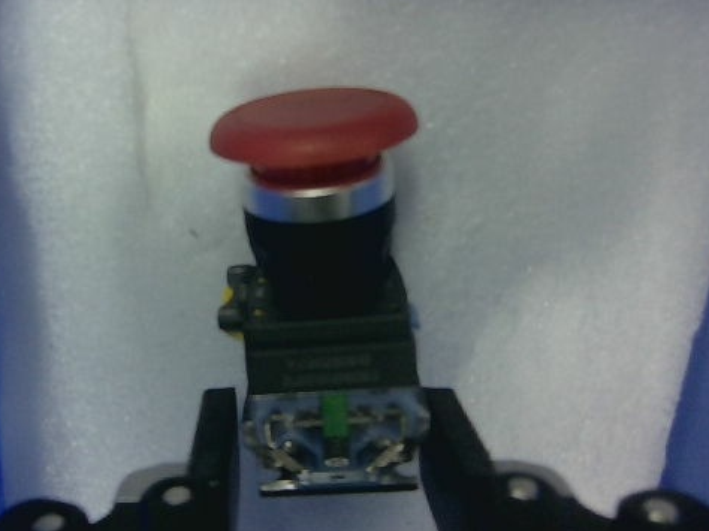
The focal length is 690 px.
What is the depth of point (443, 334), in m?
0.16
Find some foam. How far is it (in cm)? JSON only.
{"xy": [569, 63], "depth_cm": 14.6}
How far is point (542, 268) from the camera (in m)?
0.16
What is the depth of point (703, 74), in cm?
14.7
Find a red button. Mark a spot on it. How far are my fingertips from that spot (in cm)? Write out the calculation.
Where the fingertips would meet: at (325, 431), depth ≈ 16.0 cm
Red button: at (308, 130), depth ≈ 11.6 cm
Ahead = object depth − fingertip depth = 11.6 − 16.0 = -4.4 cm
Right of the fingertips ≈ -0.6 cm
Down from the fingertips ≈ -6.6 cm
Distance = √(ahead² + right² + down²) = √((-4.4)² + (-0.6)² + (-6.6)²) = 8.0 cm
